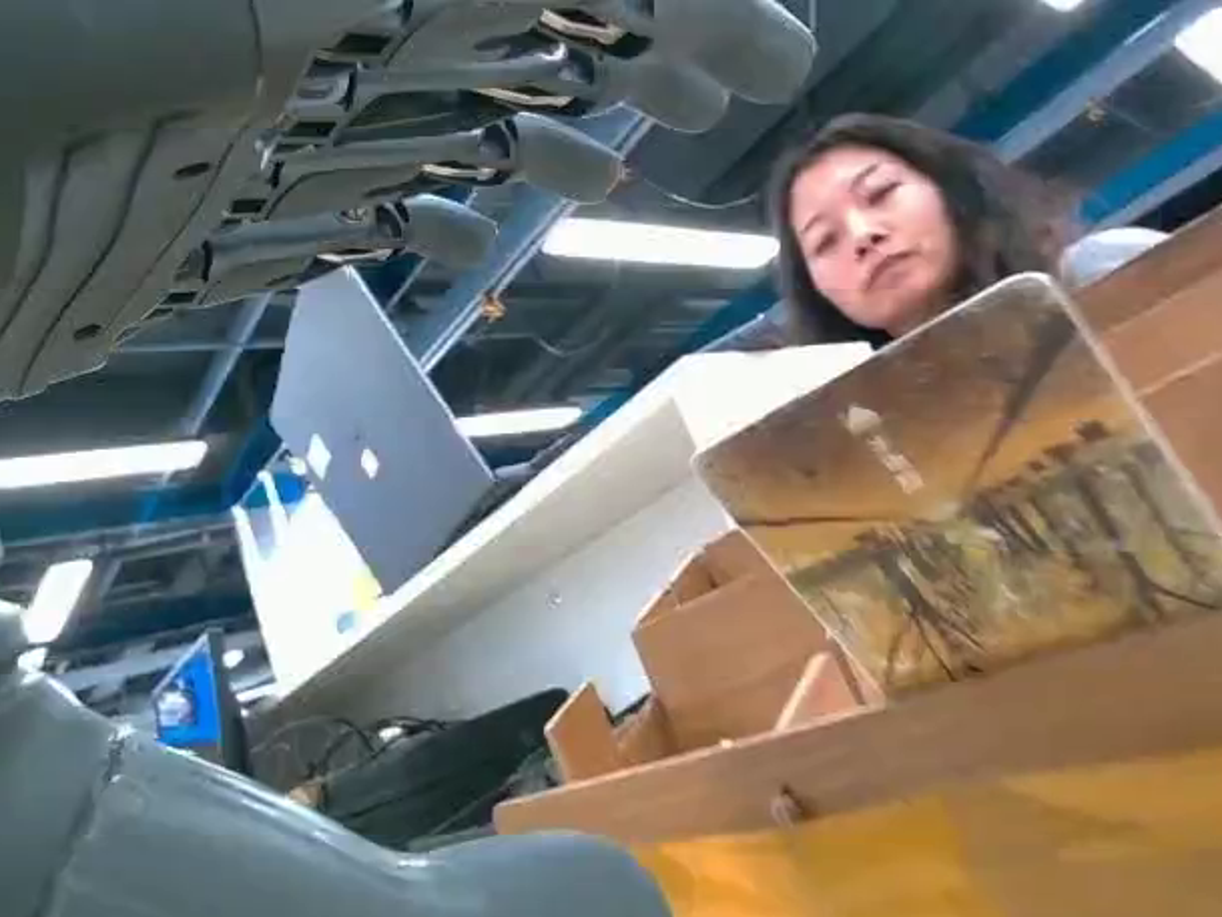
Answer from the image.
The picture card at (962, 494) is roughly 2.0 in across.
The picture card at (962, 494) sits 4.3 in from the camera.
